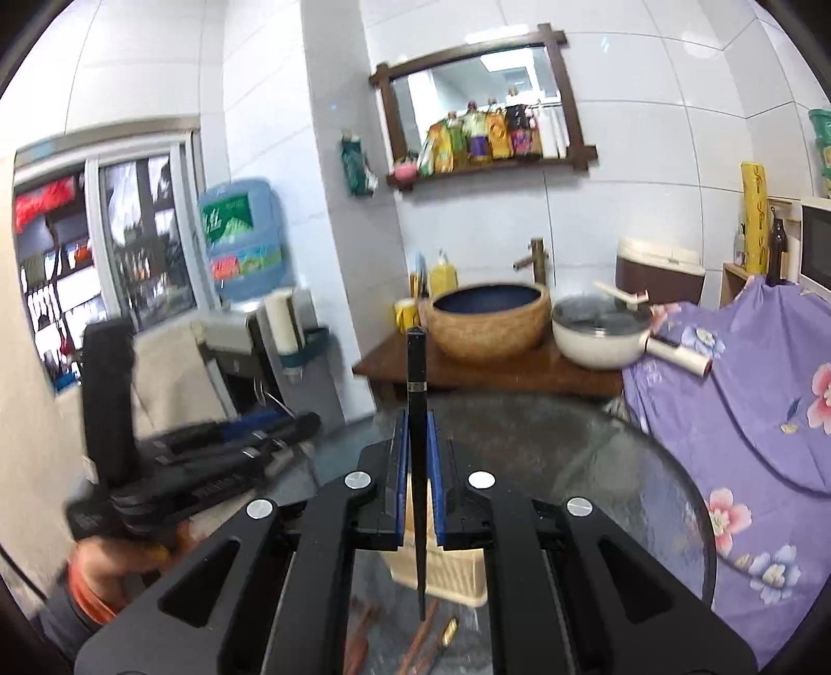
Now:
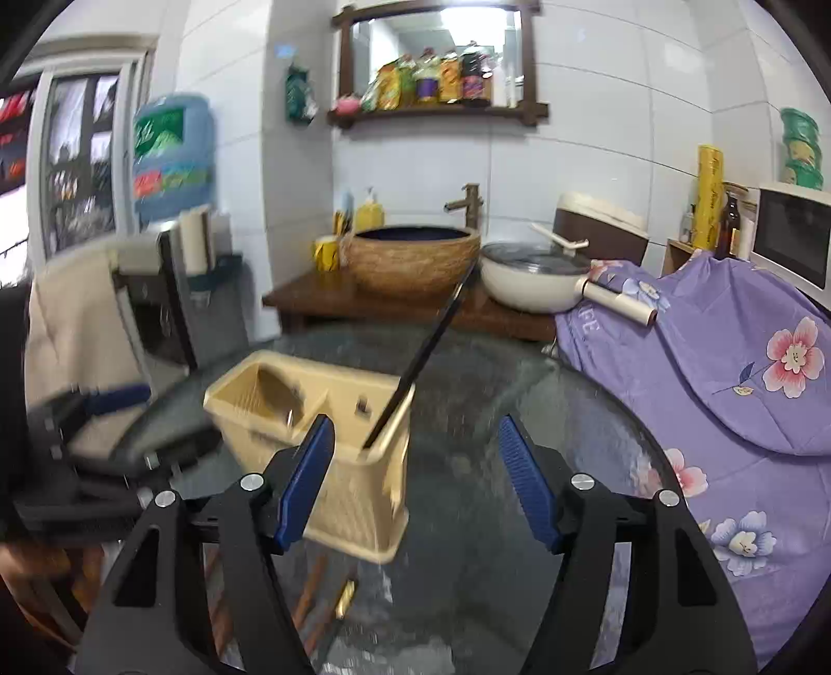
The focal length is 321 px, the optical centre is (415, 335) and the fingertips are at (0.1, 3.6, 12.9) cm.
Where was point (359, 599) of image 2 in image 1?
[459, 632]
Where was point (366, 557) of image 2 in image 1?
[465, 602]
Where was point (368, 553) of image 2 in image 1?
[466, 599]
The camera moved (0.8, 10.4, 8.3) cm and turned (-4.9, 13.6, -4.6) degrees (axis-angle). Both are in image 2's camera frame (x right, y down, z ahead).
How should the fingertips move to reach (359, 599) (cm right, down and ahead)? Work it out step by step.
Same point in image 1: (459, 632)
Lens distortion: too large to triangulate
Estimated depth ≈ 19.7 cm
Right of the camera ≈ -4.7 cm
Down from the camera ≈ 22.2 cm
Offset = (right, down, depth) − fingertips = (-4.7, 22.2, 19.7) − (0.1, 3.6, 12.9) = (-4.8, 18.6, 6.8) cm
If I closed now, would that point be between the fingertips? no
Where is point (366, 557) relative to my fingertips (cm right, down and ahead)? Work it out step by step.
Same point in image 1: (465, 602)
Lens distortion: too large to triangulate
Estimated depth ≈ 23.4 cm
Right of the camera ≈ -4.4 cm
Down from the camera ≈ 19.9 cm
Offset = (right, down, depth) − fingertips = (-4.4, 19.9, 23.4) − (0.1, 3.6, 12.9) = (-4.5, 16.3, 10.5) cm
If I closed now, would that point be between the fingertips? no
